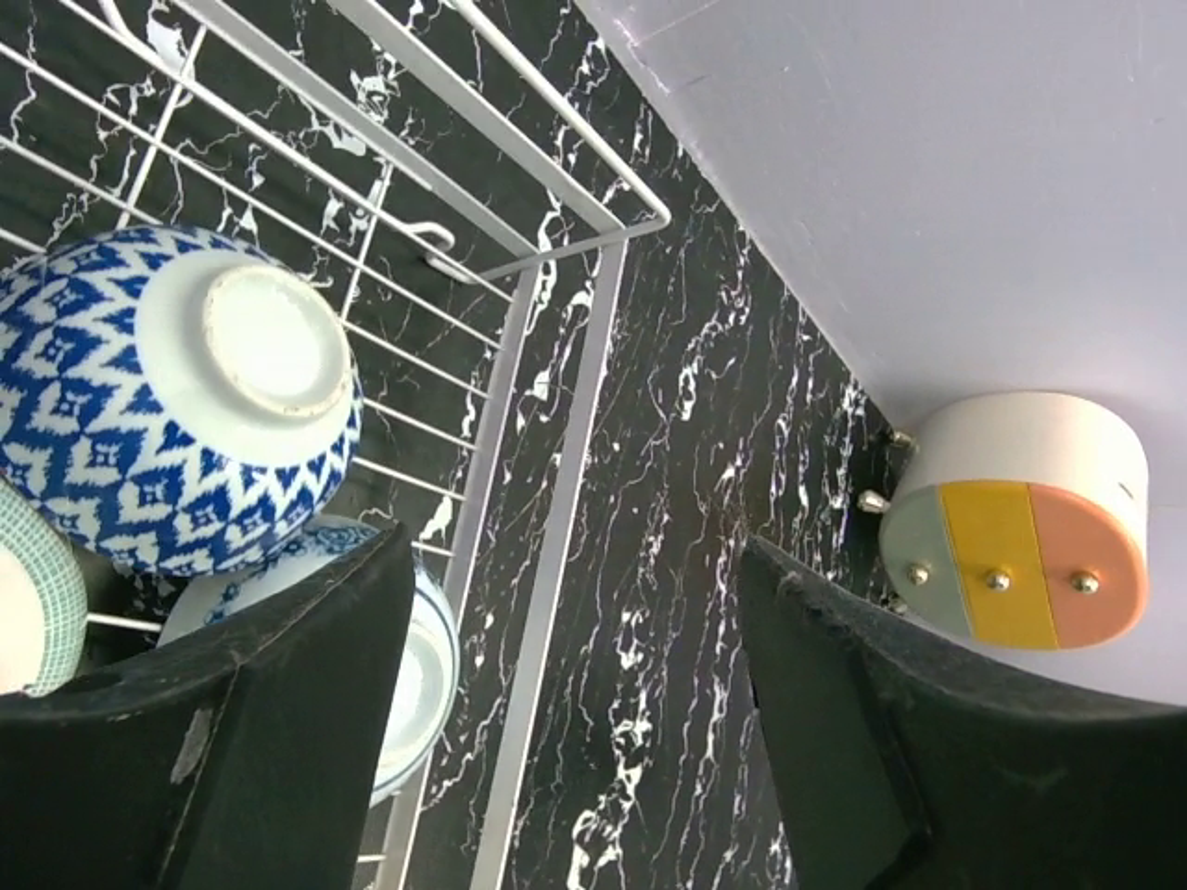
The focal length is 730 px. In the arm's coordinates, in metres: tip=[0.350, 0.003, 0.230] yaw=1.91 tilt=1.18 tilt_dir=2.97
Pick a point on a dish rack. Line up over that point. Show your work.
Dish rack: pixel (496, 121)
Going straight down, the gripper lands at: (288, 525)
Error right in the image ≈ 0.073 m
Error up in the image ≈ 0.156 m
Image right, in the arm's axes = (cos(yaw), sin(yaw)) = (cos(1.91), sin(1.91)) = (-0.333, 0.943)
Image up, in the arm's axes = (-sin(yaw), cos(yaw)) = (-0.943, -0.333)
Move = error right · image right + error up · image up = 0.073 · (-0.333, 0.943) + 0.156 · (-0.943, -0.333) = (-0.171, 0.017) m
New position = tip + move = (0.350, 0.003) + (-0.171, 0.017) = (0.179, 0.020) m
Length of the move = √((-0.171)² + 0.017²) = 0.172 m
Lined up before moving (within 0.02 m)? 0.172 ≥ 0.02, so no
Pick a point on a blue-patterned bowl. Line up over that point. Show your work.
Blue-patterned bowl: pixel (182, 394)
Going straight down, the gripper lands at: (288, 525)
Error right in the image ≈ -0.037 m
Error up in the image ≈ 0.036 m
Image right, in the arm's axes = (cos(yaw), sin(yaw)) = (cos(1.91), sin(1.91)) = (-0.333, 0.943)
Image up, in the arm's axes = (-sin(yaw), cos(yaw)) = (-0.943, -0.333)
Move = error right · image right + error up · image up = -0.037 · (-0.333, 0.943) + 0.036 · (-0.943, -0.333) = (-0.022, -0.047) m
New position = tip + move = (0.350, 0.003) + (-0.022, -0.047) = (0.328, -0.044) m
Length of the move = √((-0.022)² + (-0.047)²) = 0.052 m
Lined up before moving (within 0.02 m)? 0.052 ≥ 0.02, so no
